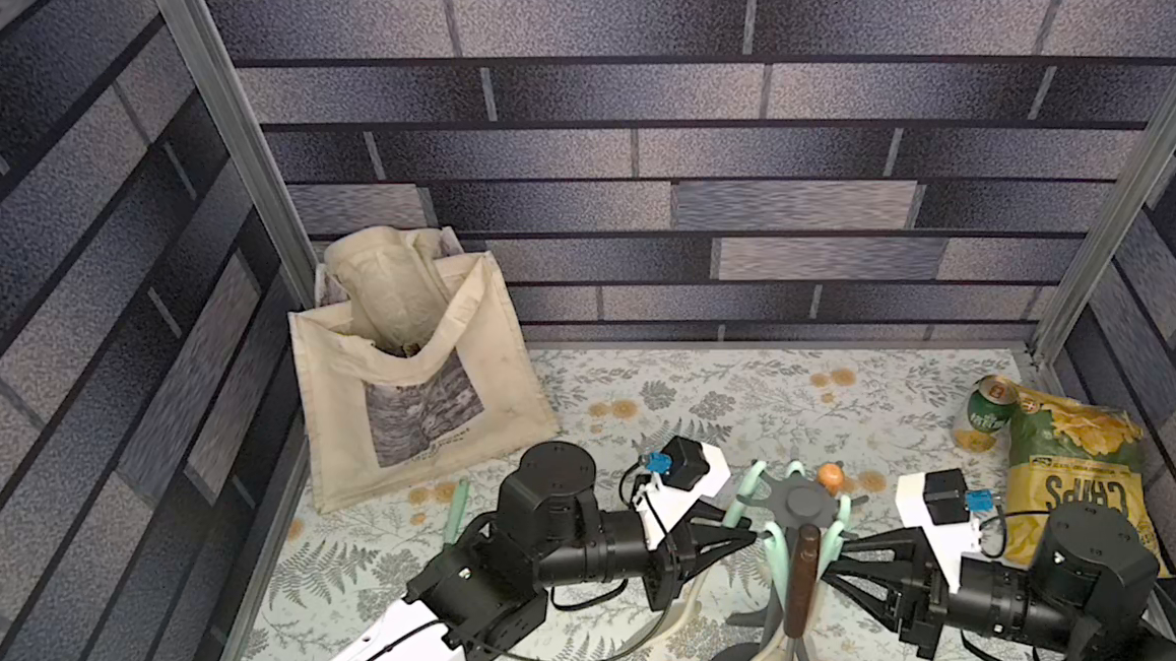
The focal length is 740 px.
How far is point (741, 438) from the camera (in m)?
1.123
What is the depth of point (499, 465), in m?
1.080
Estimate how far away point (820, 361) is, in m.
1.219
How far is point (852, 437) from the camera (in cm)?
111.9
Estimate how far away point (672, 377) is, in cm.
119.8
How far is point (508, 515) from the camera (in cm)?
53.3
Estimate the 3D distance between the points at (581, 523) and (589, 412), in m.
0.601
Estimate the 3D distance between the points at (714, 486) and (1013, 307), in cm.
89.3
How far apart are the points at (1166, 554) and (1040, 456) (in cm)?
20.6
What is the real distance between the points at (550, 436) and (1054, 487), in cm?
70.4
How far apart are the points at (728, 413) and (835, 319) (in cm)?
26.6
